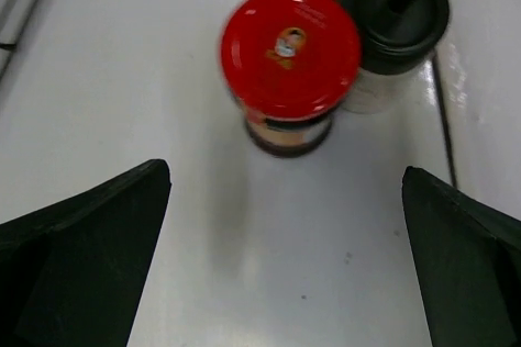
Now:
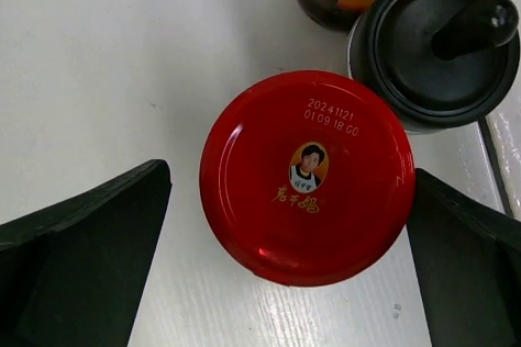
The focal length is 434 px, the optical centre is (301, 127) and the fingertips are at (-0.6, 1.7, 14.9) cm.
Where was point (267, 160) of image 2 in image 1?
[264, 32]
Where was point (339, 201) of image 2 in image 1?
[308, 64]
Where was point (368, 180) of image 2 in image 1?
[328, 55]
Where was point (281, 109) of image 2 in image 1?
[279, 4]
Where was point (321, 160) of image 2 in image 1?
[299, 39]
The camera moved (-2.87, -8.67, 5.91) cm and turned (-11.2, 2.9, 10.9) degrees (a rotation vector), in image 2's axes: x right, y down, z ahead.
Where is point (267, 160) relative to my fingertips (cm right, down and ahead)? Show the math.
In image 1: (264, 32)
Lens distortion: small
Without the rotation = (264, 32) rotated by (11.2, -2.9, -10.9) degrees = (212, -51)
Parallax in y = -51 - 160 = -211 px
Pixels from centre = -51 - 127 = -178 px
Depth = (focal length · move down - pixels from centre · move ahead) / parallax = (434 · (-8.67) - (-178) · 5.91) / (-211) = (-3762.78 - (-1051.98)) / (-211) = -2710.8 / (-211) = 12.8 cm
Right of the camera = (x - centre x) · depth / focal length = (267 - 301) · 12.8 / 434 = -1.0 cm
Down from the camera = (y - centre y) · depth / focal length = (160 - 127) · 12.8 / 434 = 1.0 cm
Offset = (right, down, depth) - fingertips = (-1.0, 1.0, 12.8) - (-0.6, 1.7, 14.9) = (-0.4, -0.7, -2.1) cm
Is that point where the fingertips would close? no
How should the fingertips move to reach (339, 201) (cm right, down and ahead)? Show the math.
In image 1: (308, 64)
Lens distortion: small
Without the rotation = (308, 64) rotated by (11.2, -2.9, -10.9) degrees = (265, -24)
Parallax in y = -24 - 201 = -225 px
Pixels from centre = -24 - 127 = -151 px
Depth = (focal length · move down - pixels from centre · move ahead) / parallax = (434 · (-8.67) - (-151) · 5.91) / (-225) = (-3762.78 - (-892.41)) / (-225) = -2870.37 / (-225) = 12.8 cm
Right of the camera = (x - centre x) · depth / focal length = (339 - 301) · 12.8 / 434 = 1.1 cm
Down from the camera = (y - centre y) · depth / focal length = (201 - 127) · 12.8 / 434 = 2.2 cm
Offset = (right, down, depth) - fingertips = (1.1, 2.2, 12.8) - (-0.6, 1.7, 14.9) = (1.7, 0.5, -2.1) cm
Is that point where the fingertips would close? maybe
